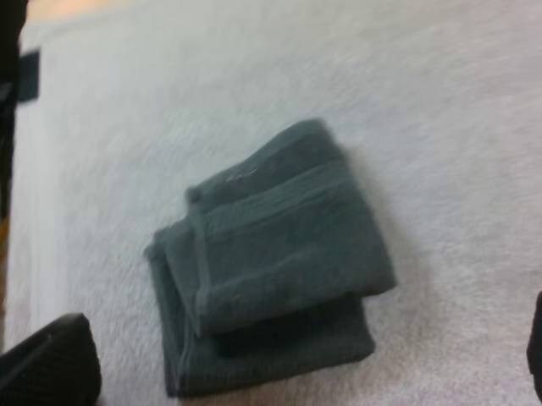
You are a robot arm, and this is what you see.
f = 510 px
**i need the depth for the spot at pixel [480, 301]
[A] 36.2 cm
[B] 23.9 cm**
A

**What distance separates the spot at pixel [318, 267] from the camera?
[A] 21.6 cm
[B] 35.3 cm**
B

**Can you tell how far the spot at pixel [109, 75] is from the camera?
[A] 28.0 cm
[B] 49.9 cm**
B

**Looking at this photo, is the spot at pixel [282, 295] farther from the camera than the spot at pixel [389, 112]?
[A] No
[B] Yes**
A

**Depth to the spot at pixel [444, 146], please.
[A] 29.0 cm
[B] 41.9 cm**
B

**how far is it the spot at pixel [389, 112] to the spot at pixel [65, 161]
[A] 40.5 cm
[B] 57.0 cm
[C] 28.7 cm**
C

